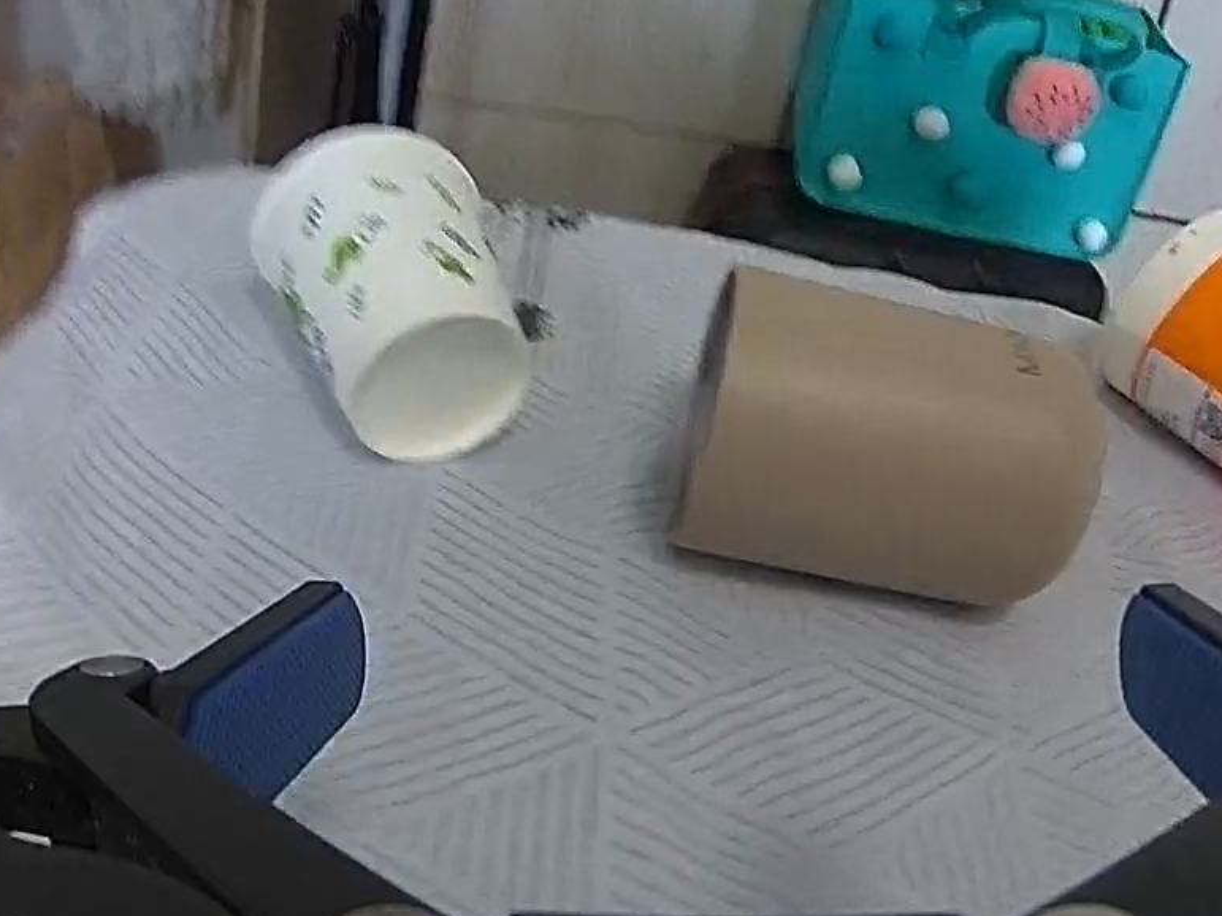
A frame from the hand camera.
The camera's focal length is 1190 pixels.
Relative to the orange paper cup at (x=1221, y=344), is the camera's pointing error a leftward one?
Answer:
Yes.
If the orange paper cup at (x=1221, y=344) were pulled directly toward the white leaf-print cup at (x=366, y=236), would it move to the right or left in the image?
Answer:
Left.
